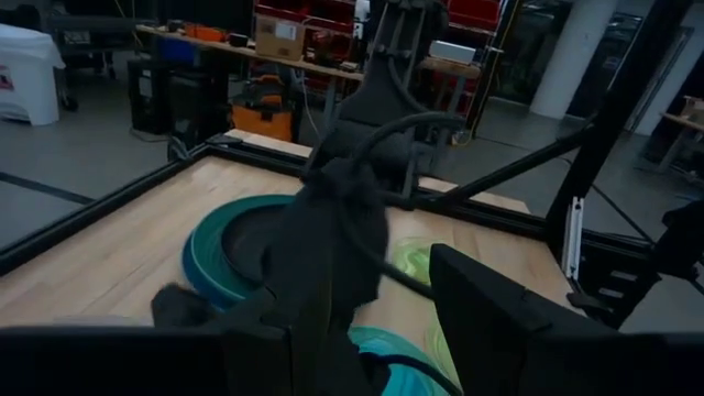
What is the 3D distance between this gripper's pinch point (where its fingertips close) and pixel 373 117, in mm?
194

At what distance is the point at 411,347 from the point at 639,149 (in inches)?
242.29

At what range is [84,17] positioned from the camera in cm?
324.3

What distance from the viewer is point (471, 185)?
715mm

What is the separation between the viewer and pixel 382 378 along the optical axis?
9.42 inches

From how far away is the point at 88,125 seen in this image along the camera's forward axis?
9.386 feet

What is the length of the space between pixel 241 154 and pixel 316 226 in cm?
63.2

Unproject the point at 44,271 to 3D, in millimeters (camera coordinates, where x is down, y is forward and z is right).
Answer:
(80, 404, -355)

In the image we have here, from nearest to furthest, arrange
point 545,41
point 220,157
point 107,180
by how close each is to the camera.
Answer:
point 220,157 < point 107,180 < point 545,41

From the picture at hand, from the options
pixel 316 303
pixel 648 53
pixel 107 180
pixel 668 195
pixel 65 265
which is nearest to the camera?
pixel 316 303

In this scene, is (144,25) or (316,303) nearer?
(316,303)

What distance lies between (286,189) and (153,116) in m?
2.733

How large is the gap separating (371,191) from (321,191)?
27mm

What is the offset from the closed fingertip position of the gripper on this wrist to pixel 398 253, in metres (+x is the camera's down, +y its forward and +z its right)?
(0.066, 0.473, 0.062)

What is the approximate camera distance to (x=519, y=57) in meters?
4.983

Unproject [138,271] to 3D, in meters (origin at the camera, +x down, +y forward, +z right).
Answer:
(0.085, 0.434, -0.265)

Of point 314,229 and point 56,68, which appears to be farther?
point 56,68

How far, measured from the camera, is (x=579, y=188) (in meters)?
0.661

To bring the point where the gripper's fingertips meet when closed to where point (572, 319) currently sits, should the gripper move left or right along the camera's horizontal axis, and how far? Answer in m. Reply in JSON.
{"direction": "right", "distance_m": 0.028}

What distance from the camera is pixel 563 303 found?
555mm

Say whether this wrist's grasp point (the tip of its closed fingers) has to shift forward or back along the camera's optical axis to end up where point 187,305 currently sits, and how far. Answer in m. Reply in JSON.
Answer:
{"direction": "forward", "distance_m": 0.106}

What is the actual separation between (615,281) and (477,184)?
34.7 centimetres

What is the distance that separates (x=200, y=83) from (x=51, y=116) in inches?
47.20

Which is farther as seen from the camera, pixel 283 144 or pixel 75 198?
pixel 75 198

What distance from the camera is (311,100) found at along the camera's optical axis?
3405 millimetres

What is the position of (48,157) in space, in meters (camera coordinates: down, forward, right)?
(-0.289, 2.322, -2.013)

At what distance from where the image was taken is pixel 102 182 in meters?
2.192
